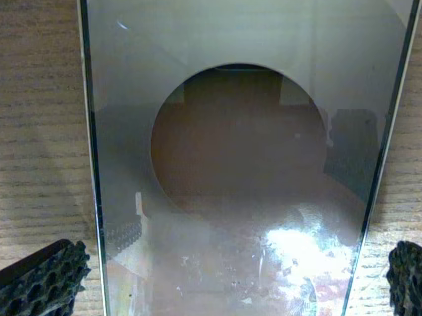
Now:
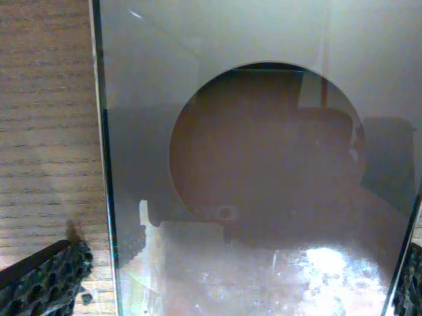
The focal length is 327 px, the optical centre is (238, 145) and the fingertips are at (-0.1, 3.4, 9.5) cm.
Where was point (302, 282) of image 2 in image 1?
[274, 263]
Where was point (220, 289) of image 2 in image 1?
[199, 272]
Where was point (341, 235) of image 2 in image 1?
[307, 219]
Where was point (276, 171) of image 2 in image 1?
[248, 161]
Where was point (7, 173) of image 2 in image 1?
[2, 168]
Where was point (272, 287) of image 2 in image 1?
[247, 268]
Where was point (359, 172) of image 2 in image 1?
[321, 161]
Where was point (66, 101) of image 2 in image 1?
[56, 100]
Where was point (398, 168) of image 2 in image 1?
[355, 157]
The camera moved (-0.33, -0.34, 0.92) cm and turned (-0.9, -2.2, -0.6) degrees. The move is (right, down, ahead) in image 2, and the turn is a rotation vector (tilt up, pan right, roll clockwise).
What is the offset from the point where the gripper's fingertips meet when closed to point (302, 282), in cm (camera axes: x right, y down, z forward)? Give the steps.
Match in image 1: (274, 263)
Lens distortion: small
With the camera's turn undone = (274, 263) rotated by (0.9, 2.2, 0.6) degrees = (285, 258)
Disparity in y = 258 − 282 = -24 px
Pixels from centre = 258 − 145 = 113 px
Depth = (focal length × move down − pixels from centre × move ahead) / disparity = (327 × (-0.34) − 113 × 0.92) / (-24) = (-111.18 − 103.96) / (-24) = -215.14 / (-24) = 9.0 cm
Right of the camera = (x − centre x) × depth / focal length = (302 − 238) × 9.0 / 327 = 1.8 cm
Down from the camera = (y − centre y) × depth / focal length = (282 − 145) × 9.0 / 327 = 3.8 cm
From the fingertips = (right, down, depth) − fingertips = (1.8, 3.8, 9.0) − (-0.1, 3.4, 9.5) = (1.9, 0.4, -0.5) cm
Would the fingertips close on that exact spot? yes
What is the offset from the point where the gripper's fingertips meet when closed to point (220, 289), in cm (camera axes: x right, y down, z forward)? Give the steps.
Match in image 1: (199, 272)
Lens distortion: small
With the camera's turn undone = (199, 272) rotated by (0.9, 2.2, 0.6) degrees = (211, 265)
Disparity in y = 265 − 289 = -24 px
Pixels from centre = 265 − 145 = 120 px
Depth = (focal length × move down − pixels from centre × move ahead) / disparity = (327 × (-0.34) − 120 × 0.92) / (-24) = (-111.18 − 110.4) / (-24) = -221.58 / (-24) = 9.2 cm
Right of the camera = (x − centre x) × depth / focal length = (220 − 238) × 9.2 / 327 = -0.5 cm
Down from the camera = (y − centre y) × depth / focal length = (289 − 145) × 9.2 / 327 = 4.1 cm
From the fingertips = (right, down, depth) − fingertips = (-0.5, 4.1, 9.2) − (-0.1, 3.4, 9.5) = (-0.4, 0.7, -0.3) cm
Would the fingertips close on that exact spot? yes
